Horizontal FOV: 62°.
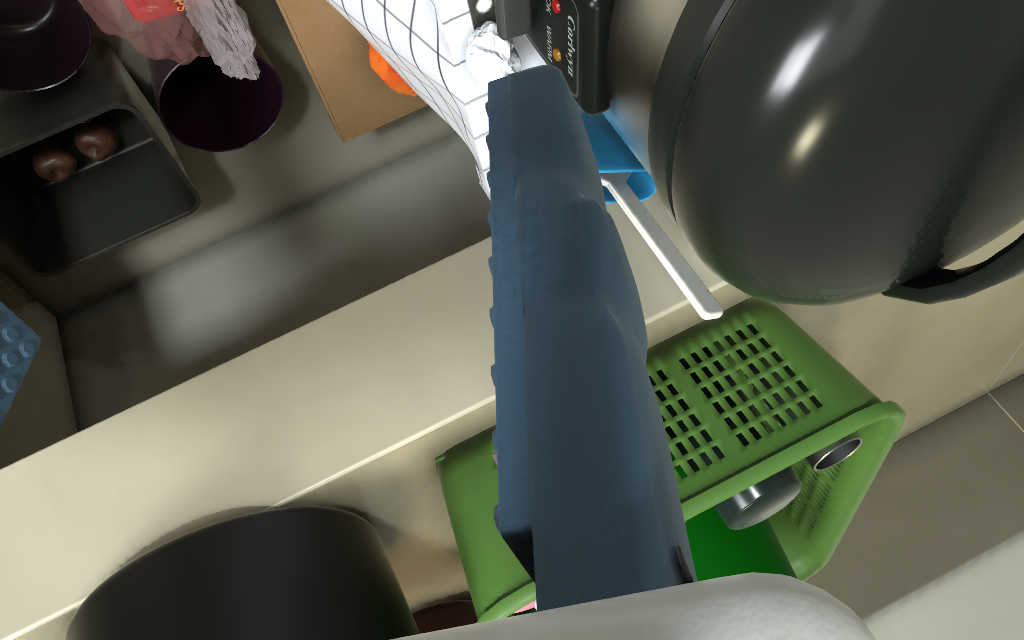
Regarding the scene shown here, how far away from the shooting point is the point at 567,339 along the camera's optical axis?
0.085 metres

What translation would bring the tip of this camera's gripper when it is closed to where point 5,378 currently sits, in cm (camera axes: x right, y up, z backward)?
(-8.8, -3.8, -1.7)

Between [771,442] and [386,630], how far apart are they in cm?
27.7

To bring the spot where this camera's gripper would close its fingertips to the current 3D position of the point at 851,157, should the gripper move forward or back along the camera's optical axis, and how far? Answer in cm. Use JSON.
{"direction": "forward", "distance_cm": 19.3}

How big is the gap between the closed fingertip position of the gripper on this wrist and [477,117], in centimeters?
47.3

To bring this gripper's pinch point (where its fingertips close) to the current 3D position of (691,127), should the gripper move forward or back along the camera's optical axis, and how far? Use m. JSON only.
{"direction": "forward", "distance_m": 0.209}

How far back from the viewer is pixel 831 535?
32.10 inches

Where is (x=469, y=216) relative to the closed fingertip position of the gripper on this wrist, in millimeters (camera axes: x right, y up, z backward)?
(-73, 152, -1357)

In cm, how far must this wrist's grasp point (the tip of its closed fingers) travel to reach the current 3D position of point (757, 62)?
20.6

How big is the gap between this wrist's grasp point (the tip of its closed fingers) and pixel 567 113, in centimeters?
2.1

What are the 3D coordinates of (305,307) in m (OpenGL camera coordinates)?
(-0.347, 0.021, -1.443)

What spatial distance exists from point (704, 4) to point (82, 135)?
1.147m

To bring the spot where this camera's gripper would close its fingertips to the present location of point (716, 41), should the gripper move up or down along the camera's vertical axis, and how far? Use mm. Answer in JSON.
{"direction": "up", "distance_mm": 76}

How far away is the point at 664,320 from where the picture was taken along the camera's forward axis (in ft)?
2.002

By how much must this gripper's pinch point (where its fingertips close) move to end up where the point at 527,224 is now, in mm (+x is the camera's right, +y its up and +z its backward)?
(3, -17, 35)

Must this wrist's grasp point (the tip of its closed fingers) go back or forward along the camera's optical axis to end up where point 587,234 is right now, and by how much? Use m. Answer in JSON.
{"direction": "back", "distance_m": 0.039}

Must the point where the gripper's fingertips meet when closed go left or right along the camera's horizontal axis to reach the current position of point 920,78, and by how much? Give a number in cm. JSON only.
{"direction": "right", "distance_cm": 14.6}

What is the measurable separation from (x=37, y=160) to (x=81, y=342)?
37.1 centimetres

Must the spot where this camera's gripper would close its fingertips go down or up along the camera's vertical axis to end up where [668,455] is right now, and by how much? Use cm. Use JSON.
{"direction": "down", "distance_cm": 4.2}

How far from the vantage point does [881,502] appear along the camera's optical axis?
3.675ft
